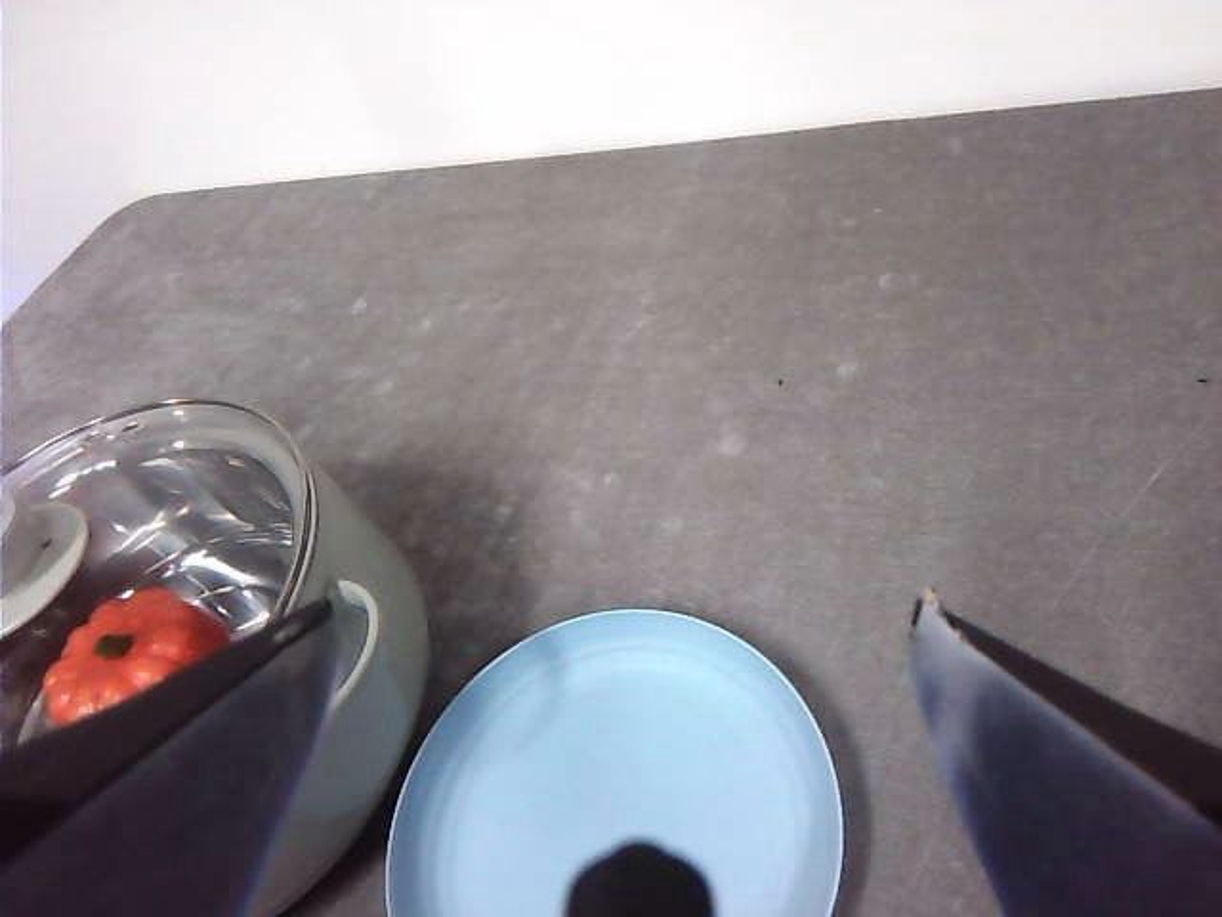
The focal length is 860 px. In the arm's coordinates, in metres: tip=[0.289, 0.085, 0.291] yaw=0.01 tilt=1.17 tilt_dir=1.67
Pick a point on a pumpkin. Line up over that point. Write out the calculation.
Pumpkin: pixel (128, 652)
Where the gripper would land: below the image
Gap right in the image ≈ -0.264 m
Gap up in the image ≈ 0.136 m
Image right, in the arm's axes = (cos(yaw), sin(yaw)) = (cos(0.01), sin(0.01)) = (1.000, 0.010)
Image up, in the arm's axes = (-sin(yaw), cos(yaw)) = (-0.010, 1.000)
Move = gap right × image right + gap up × image up = -0.264 × (1.000, 0.010) + 0.136 × (-0.010, 1.000) = (-0.265, 0.133) m
New position = tip + move = (0.289, 0.085) + (-0.265, 0.133) = (0.024, 0.218) m
Length of the move = √((-0.265)² + 0.133²) = 0.297 m
Lined up to begin with (within 0.02 m)? 0.297 ≥ 0.02, so no
